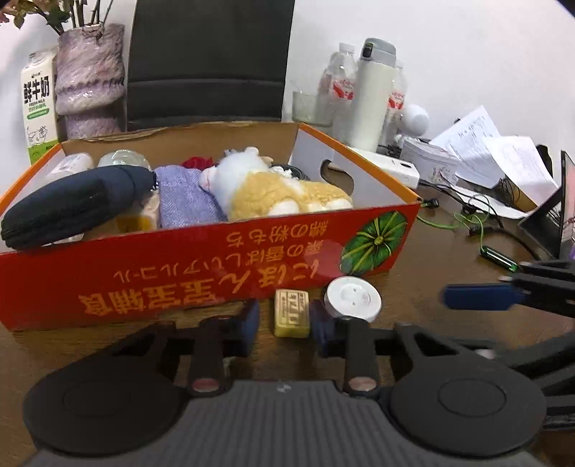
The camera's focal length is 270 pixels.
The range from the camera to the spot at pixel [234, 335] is 9.3 centimetres.
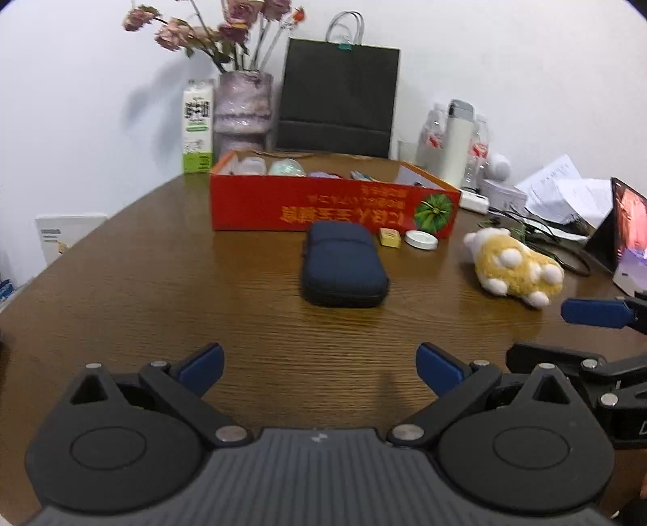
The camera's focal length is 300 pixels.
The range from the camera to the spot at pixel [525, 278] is 25.2 centimetres.
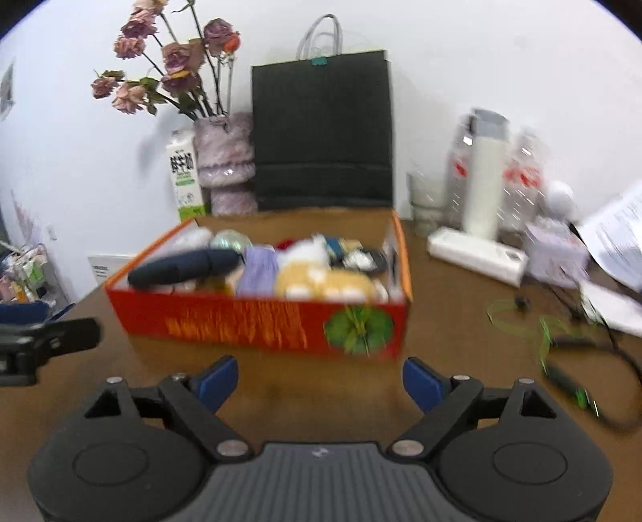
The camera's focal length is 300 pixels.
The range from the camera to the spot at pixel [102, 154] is 72.6 centimetres.
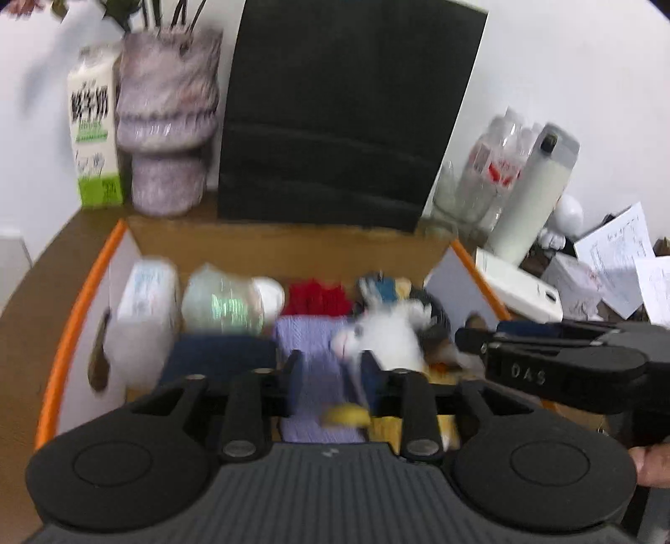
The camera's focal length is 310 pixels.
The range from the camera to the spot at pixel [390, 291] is 27.8 centimetres.
